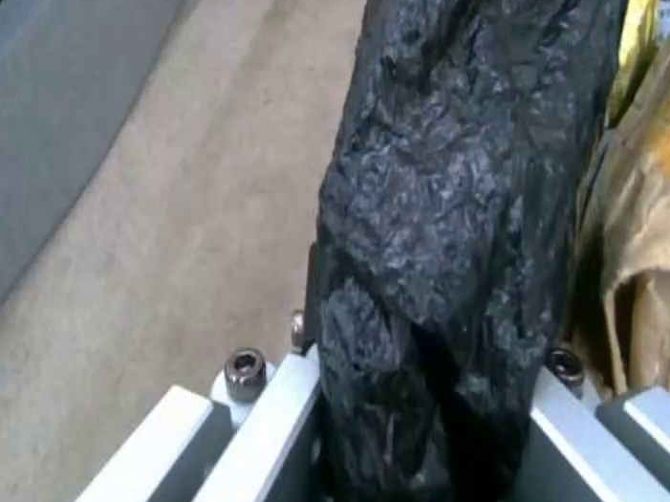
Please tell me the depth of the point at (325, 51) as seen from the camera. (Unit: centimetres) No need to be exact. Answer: about 69cm
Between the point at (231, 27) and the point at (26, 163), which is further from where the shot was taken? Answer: the point at (231, 27)
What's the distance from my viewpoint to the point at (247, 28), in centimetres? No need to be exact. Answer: about 72cm
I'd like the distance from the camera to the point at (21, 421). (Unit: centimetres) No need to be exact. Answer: about 50cm
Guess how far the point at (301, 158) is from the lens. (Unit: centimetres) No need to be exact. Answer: about 61cm
